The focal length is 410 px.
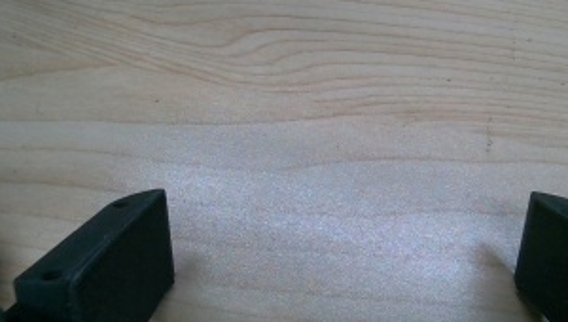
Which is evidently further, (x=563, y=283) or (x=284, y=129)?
(x=284, y=129)

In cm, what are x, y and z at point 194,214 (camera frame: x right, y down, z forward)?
(-3.1, 1.9, 14.6)

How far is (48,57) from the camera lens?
0.615 feet

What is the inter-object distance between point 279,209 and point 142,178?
53mm

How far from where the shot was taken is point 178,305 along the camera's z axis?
13.1cm

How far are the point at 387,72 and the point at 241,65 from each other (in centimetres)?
6.0

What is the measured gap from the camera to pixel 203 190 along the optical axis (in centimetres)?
15.0

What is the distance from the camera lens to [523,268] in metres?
0.093

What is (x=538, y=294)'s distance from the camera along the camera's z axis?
0.087 metres

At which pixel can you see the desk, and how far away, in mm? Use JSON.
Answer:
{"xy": [362, 76], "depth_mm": 166}

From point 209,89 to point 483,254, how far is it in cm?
11.9

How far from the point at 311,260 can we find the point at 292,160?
0.125 feet

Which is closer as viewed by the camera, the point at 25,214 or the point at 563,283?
the point at 563,283

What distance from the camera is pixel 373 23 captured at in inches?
7.03

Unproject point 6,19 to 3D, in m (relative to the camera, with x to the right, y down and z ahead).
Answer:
(-0.129, -0.066, 0.202)

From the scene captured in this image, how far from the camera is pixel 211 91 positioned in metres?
0.170

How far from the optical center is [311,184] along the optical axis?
0.147 meters
